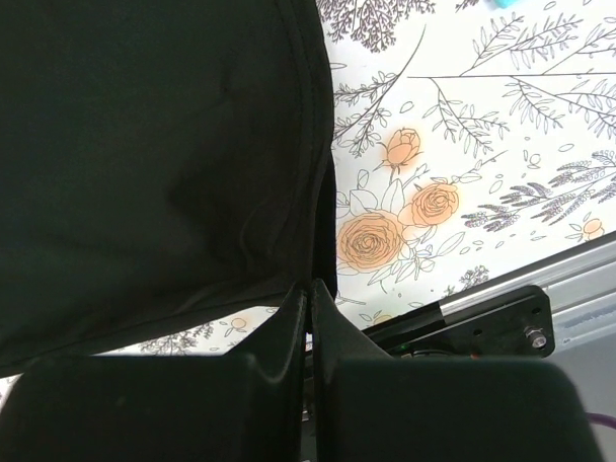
**Need to know if the surface at (x=472, y=114) is further from the camera than the surface at (x=445, y=328).
(a) Yes
(b) No**
b

**How far does the camera sit from the surface at (x=6, y=458)?
(a) 1.4 centimetres
(b) 0.7 centimetres
(c) 2.9 centimetres**
c

**What's the camera depth reading for the surface at (x=287, y=74)?
(a) 16.8 centimetres
(b) 24.4 centimetres
(c) 35.5 centimetres
(d) 11.5 centimetres**
a

**How far is the surface at (x=353, y=327) from me, looking through this camera?
(a) 3.5 centimetres
(b) 5.9 centimetres
(c) 9.8 centimetres**
c

**In this picture, how far from the camera is the surface at (x=543, y=77)?
(a) 11.7 centimetres
(b) 18.4 centimetres**
b

**The surface at (x=342, y=47) to the surface at (x=287, y=74), how far?
(a) 16.1 centimetres
(b) 2.7 centimetres
(c) 8.9 centimetres
(d) 4.9 centimetres**
b

**Find the depth of the surface at (x=342, y=47).
(a) 10.5 centimetres
(b) 6.4 centimetres
(c) 17.0 centimetres**
c

